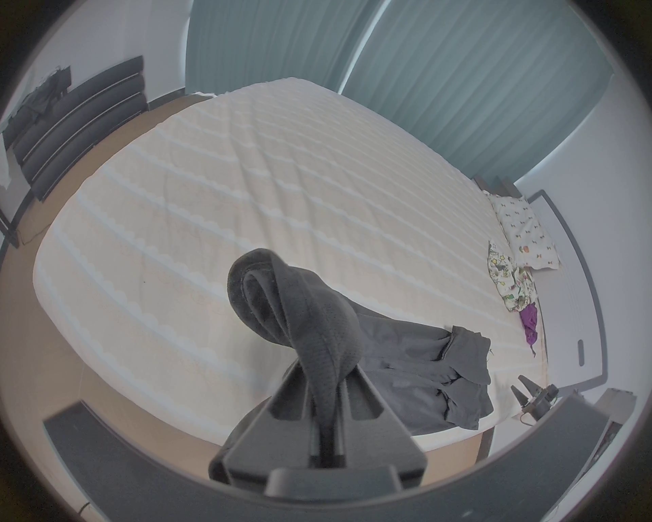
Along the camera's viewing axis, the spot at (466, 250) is 48.9 centimetres out.
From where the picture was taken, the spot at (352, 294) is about 27.1 centimetres away.
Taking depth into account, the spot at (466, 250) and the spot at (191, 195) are 73.8 centimetres apart.
